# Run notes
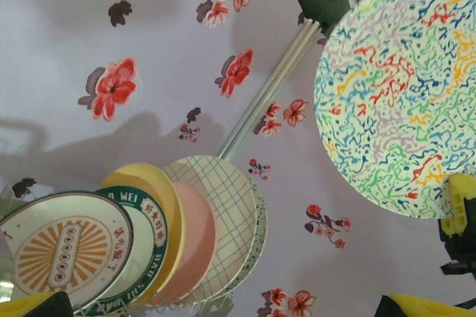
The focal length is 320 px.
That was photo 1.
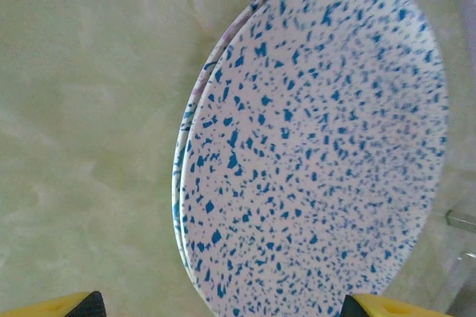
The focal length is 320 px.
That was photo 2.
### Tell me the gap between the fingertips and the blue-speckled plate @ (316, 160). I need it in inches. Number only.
5.2

